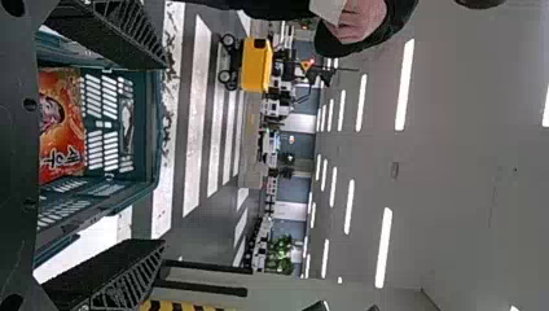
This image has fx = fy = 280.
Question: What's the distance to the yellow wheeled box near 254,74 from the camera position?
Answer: 162.3 in.

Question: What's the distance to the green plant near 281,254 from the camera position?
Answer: 412.8 in.

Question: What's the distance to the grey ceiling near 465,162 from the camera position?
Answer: 97.5 in.

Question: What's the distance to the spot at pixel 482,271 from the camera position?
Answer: 84.5 in.

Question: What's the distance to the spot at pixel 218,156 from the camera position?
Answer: 176.8 in.

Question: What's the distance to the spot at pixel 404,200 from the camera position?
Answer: 143.2 in.

